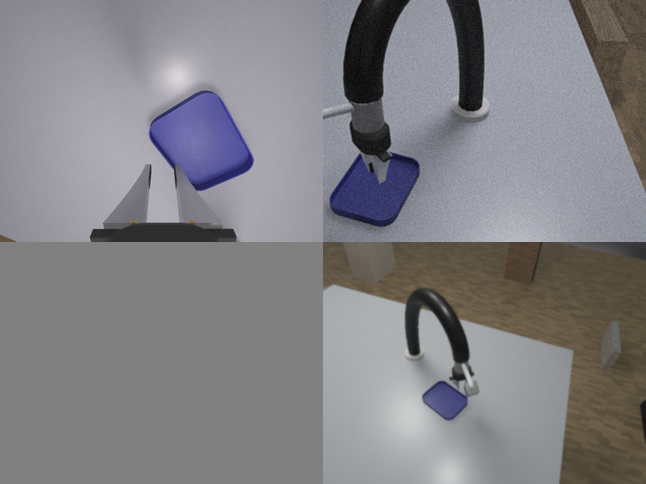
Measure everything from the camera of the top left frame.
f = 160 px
- So is the spot at column 227, row 65 further from the camera than 46 centimetres, would you say?
A) Yes
B) No
- B
- Find the depth of the tray at pixel column 202, row 140.
A) 27.0 centimetres
B) 44.1 centimetres
- A
- the spot at column 101, row 17 vs the spot at column 110, row 167, which is further away
A) the spot at column 110, row 167
B) the spot at column 101, row 17
- A
- what is distance between the spot at column 17, row 41 and the tray at pixel column 202, row 140
A) 10.0 centimetres
B) 31.7 centimetres
C) 17.8 centimetres
- B
- From this vantage point, how far off is the spot at column 316, row 222?
A) 33.9 centimetres
B) 66.0 centimetres
C) 250.5 centimetres
D) 128.6 centimetres
- A
- Checking: how far is the spot at column 205, row 138 from my camera right now?
A) 14.1 centimetres
B) 26.8 centimetres
C) 50.7 centimetres
- B
- Estimate, in the real 3D scene, the distance from the spot at column 110, row 167 to the spot at column 227, row 65.
A) 27.1 centimetres
B) 57.5 centimetres
- A
